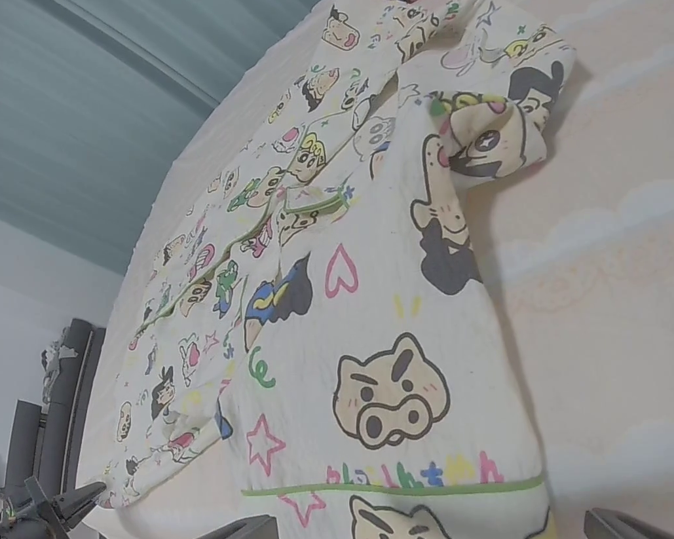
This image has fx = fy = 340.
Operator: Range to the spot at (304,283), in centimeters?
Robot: ~17.2 cm
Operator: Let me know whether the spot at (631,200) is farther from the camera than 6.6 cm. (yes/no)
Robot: yes
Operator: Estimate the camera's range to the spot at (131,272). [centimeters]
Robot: ~102.3 cm
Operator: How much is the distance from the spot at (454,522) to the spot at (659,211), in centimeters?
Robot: ~12.9 cm
